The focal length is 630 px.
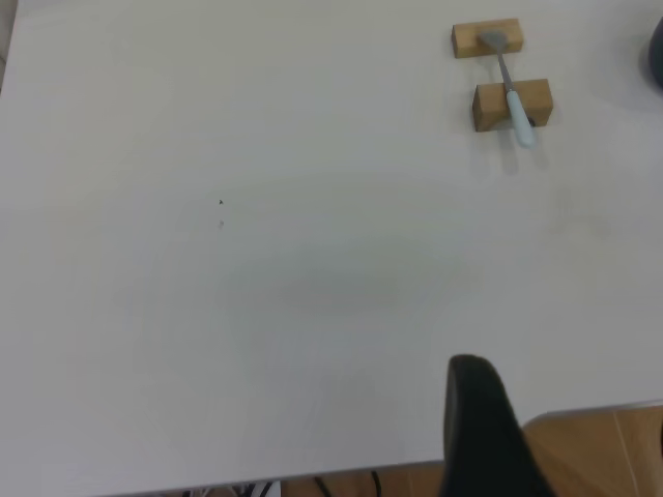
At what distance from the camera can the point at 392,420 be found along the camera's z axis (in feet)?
1.524

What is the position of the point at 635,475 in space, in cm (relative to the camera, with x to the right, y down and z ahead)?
(56.4, 41.8, 121.7)

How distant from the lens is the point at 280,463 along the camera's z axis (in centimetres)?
45.8

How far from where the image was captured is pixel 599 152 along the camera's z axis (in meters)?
0.547

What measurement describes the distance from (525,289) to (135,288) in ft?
1.036

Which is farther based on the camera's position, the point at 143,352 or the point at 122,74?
the point at 122,74

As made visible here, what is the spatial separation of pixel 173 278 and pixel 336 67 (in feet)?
0.834

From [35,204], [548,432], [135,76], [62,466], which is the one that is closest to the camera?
[62,466]

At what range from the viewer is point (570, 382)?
18.37 inches

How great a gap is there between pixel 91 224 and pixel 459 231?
31.6cm

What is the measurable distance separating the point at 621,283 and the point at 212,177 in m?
0.351

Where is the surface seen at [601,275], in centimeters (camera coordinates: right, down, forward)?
(20.5, 1.6, 49.9)

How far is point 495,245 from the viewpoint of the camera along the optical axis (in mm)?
517

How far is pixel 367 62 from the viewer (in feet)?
2.001

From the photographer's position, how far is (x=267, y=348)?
0.495 metres

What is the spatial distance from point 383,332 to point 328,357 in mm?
47

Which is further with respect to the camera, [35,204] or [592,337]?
[35,204]

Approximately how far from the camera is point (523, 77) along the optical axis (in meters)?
0.588

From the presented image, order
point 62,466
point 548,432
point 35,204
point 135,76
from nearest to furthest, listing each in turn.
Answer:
point 62,466 < point 35,204 < point 135,76 < point 548,432

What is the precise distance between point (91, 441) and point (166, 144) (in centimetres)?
26.7

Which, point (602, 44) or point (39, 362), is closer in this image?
point (39, 362)

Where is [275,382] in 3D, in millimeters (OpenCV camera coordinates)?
(-48, 97, 483)

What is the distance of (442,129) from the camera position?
570 millimetres
